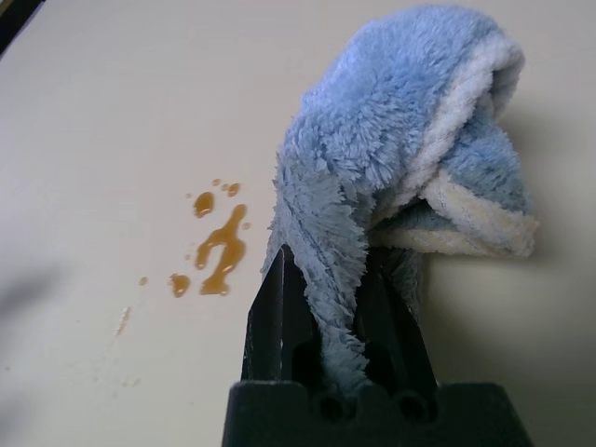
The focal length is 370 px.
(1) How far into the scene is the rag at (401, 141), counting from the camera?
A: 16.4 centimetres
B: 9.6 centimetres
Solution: B
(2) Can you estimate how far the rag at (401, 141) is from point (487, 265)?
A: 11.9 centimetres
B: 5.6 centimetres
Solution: B
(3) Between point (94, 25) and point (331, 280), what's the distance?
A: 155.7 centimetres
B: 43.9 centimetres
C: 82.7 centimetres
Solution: B
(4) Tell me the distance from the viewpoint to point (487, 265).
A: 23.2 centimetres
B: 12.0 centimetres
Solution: B
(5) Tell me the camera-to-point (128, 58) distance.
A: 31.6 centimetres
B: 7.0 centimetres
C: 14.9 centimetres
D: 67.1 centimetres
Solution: A
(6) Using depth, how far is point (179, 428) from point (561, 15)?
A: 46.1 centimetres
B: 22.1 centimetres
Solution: B
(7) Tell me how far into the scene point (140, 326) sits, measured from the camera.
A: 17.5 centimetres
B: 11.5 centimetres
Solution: A
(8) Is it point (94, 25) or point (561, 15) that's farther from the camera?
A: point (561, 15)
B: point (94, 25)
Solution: B
